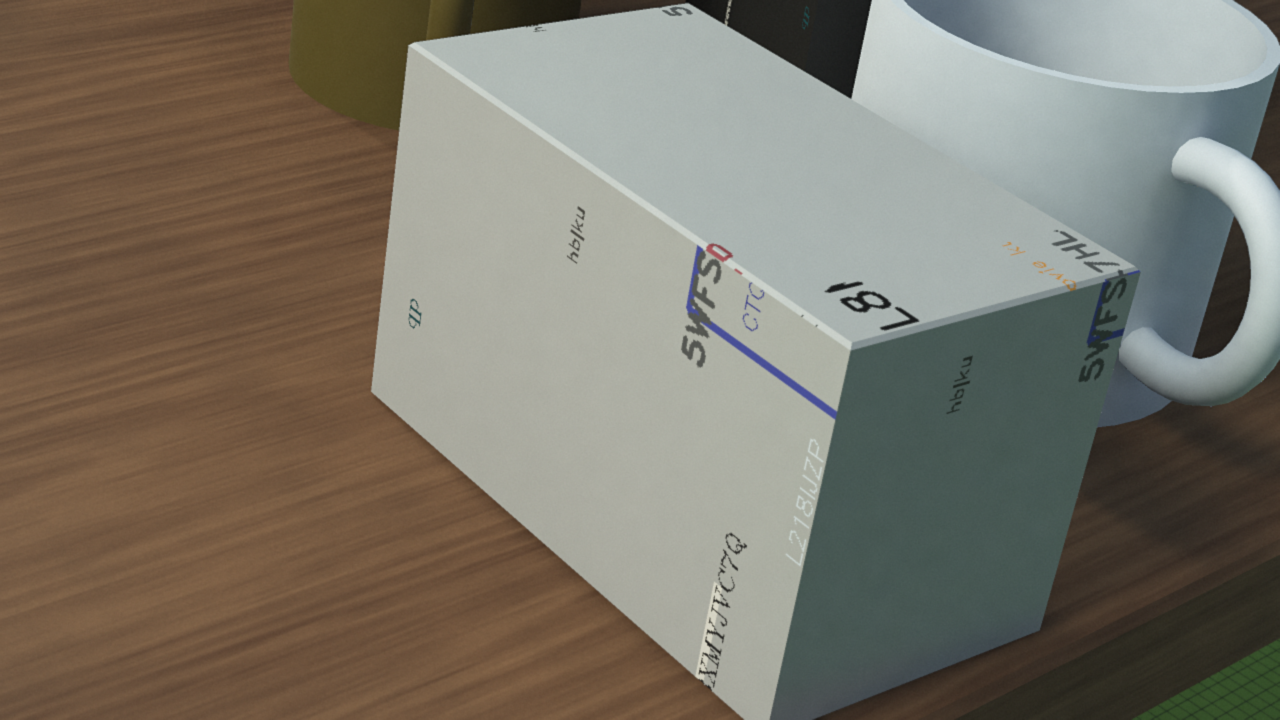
Operator: Of the box at (742, 350) and the surface at (1266, 270), which is a longer way from the camera?
Robot: The surface at (1266, 270)
Operator: Of the surface at (1181, 694) and the surface at (614, 585), which is a longer way from the camera?
Robot: The surface at (1181, 694)
Operator: Of the surface at (893, 322) and the surface at (418, 369), which is a longer way from the camera?
Robot: The surface at (418, 369)
Operator: From the camera, how far is the surface at (933, 177)? Report lengths in millimetres. A rough figure will do.
Robot: Approx. 424 mm
Operator: What distance is the surface at (462, 129) from the camera at? Report lengths in millimetres. A rough figure will do.
Robot: Approx. 435 mm
Operator: Estimate the true distance between the surface at (418, 369) and the box at (742, 350). Report lengths in millimetres. A rough figure will do.
Robot: Approx. 100 mm
